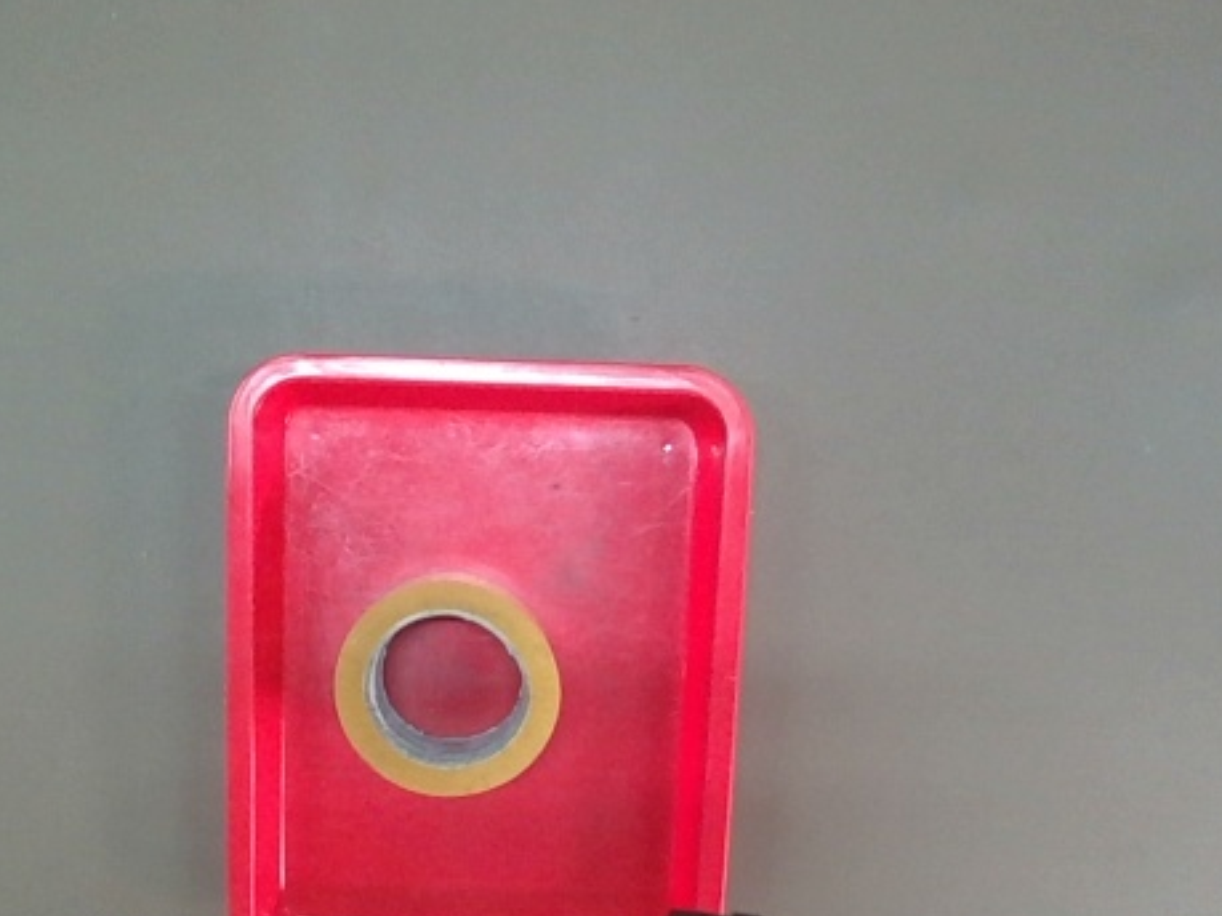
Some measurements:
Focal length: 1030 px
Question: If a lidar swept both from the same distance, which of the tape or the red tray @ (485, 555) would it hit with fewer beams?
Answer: the tape

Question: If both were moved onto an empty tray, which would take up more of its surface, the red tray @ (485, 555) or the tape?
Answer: the red tray

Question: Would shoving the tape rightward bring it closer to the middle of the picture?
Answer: yes

